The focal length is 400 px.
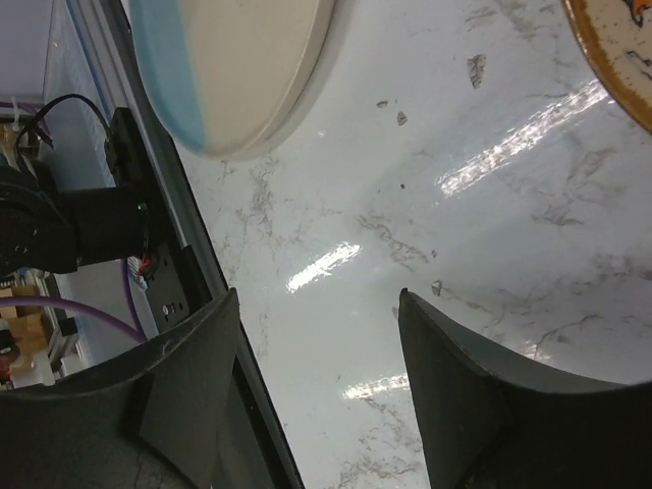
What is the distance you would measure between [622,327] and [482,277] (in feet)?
0.147

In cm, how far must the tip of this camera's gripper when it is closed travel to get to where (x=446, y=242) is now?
5.5

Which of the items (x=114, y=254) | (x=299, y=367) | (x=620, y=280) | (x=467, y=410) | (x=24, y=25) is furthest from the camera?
(x=24, y=25)

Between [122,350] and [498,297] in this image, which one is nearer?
[498,297]

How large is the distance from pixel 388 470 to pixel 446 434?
132mm

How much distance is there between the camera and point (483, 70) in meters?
0.135

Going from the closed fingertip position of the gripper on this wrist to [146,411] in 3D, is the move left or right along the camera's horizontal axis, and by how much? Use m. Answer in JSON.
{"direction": "left", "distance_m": 0.030}

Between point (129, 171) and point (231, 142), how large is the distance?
0.164m

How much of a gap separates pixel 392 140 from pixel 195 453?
0.432 feet

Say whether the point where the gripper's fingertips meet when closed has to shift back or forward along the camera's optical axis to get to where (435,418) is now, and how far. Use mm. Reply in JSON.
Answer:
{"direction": "back", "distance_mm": 46}

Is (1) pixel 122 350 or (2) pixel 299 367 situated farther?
(1) pixel 122 350

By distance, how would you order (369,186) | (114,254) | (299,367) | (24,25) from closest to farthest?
1. (369,186)
2. (299,367)
3. (114,254)
4. (24,25)

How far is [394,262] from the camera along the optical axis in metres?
0.177

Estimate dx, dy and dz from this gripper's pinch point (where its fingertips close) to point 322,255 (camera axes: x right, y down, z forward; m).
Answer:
(0.001, -0.016, 0.062)

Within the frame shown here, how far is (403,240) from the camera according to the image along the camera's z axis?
17.1 cm

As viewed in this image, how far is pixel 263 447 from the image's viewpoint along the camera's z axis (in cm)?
29.5

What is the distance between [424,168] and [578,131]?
0.054m

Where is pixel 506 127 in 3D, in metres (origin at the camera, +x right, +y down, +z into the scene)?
(0.061, -0.039, 0.133)

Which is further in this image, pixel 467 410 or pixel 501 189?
pixel 501 189

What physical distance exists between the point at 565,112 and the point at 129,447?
0.140 m

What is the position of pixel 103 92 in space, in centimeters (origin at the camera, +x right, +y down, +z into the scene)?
(-21.8, -15.2, 39.0)

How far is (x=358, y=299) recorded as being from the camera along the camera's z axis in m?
0.198

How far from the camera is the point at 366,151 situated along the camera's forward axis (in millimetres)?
177

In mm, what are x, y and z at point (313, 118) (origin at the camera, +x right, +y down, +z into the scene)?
(-5, -63, 197)

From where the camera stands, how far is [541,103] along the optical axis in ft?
0.406

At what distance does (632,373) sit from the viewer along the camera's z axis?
0.120 meters

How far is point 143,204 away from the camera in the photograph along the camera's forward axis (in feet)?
1.097
